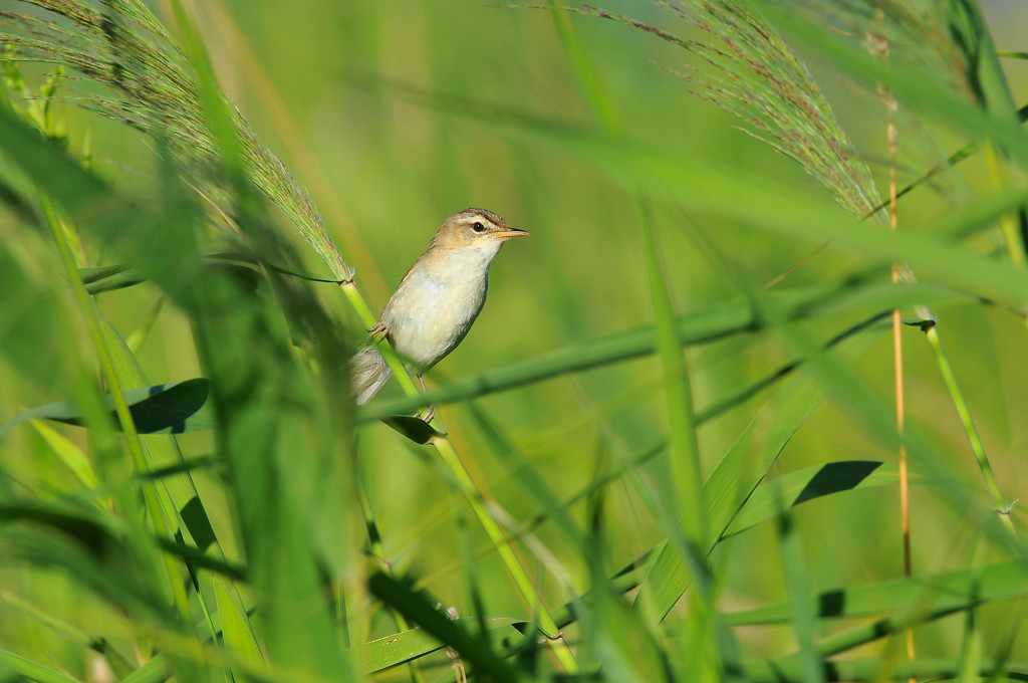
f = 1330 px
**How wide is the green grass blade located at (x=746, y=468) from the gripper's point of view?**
About 1.6 cm

